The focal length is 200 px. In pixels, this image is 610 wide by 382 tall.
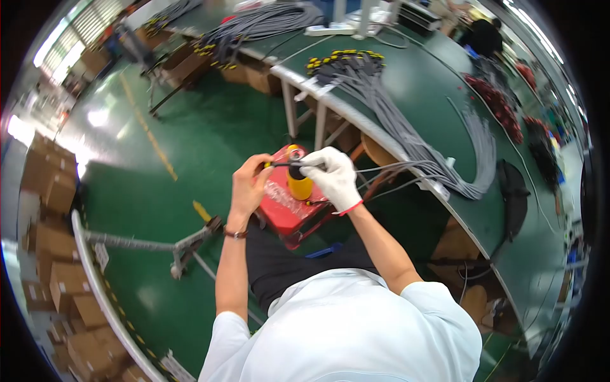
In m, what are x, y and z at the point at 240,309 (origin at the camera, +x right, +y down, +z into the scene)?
(-0.114, 0.227, 0.330)

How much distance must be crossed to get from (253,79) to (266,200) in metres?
1.01

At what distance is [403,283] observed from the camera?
305 millimetres

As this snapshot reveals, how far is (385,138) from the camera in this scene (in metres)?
0.43

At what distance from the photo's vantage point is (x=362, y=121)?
445 mm

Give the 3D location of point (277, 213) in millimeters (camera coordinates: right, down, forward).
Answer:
(-71, 62, 674)

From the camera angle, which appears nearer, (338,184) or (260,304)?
(338,184)

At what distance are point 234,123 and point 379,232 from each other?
1.21 m

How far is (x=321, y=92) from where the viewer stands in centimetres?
47.0

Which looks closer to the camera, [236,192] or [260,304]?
[236,192]

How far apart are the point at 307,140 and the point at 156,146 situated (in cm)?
119.1

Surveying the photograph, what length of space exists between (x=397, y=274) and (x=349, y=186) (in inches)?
8.26

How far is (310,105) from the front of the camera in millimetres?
1102

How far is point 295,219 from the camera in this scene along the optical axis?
67.2cm

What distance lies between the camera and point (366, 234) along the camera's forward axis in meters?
0.37

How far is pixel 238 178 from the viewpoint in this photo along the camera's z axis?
351mm

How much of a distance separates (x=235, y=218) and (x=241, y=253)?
0.239 feet

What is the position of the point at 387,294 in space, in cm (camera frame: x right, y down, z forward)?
(14.2, 15.6, 25.5)

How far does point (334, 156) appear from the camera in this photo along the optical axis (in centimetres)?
37.2

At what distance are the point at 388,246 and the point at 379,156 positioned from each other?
1.527ft
